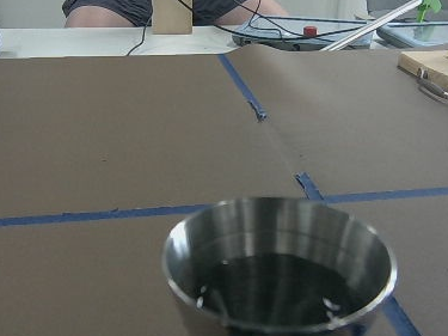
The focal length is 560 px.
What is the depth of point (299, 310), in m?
0.163
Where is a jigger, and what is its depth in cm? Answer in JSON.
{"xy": [280, 282], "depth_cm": 17.0}
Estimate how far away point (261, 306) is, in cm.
16.7
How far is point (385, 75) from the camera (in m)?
0.652
